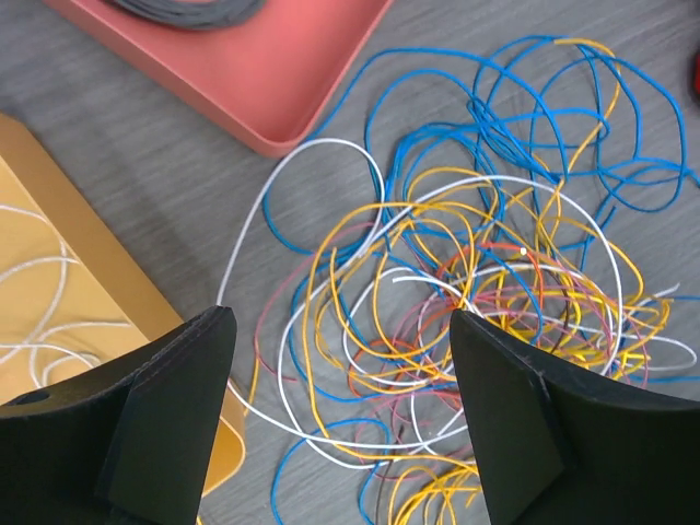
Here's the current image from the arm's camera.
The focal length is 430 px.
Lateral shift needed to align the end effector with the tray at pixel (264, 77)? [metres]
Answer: Roughly 0.044 m to the left.
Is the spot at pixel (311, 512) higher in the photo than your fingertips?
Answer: No.
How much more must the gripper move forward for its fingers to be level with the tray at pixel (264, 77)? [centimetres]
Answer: About 15.2 cm.
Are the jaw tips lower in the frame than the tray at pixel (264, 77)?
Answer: Yes.
